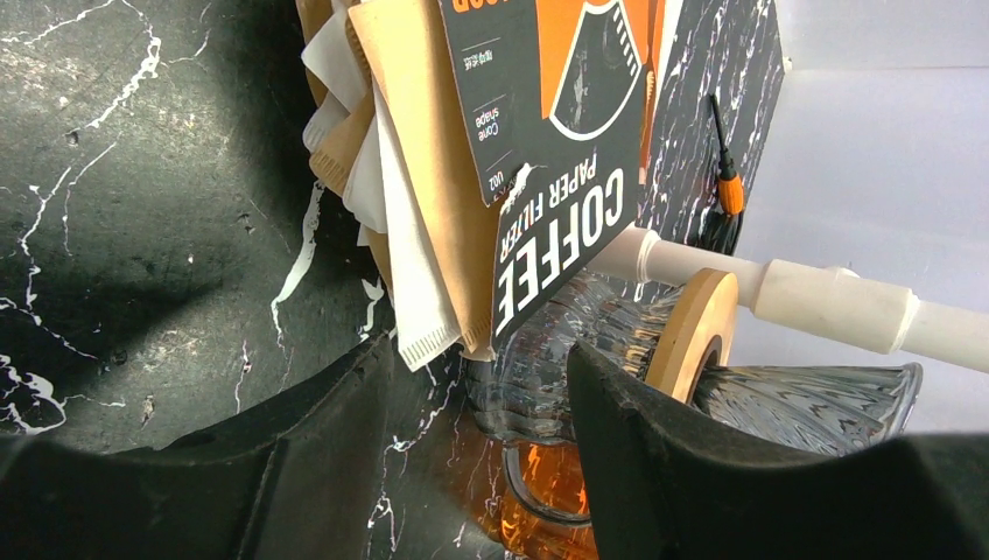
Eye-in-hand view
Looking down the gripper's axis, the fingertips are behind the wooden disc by 32 mm.
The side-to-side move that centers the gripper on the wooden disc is 87 mm to the right.
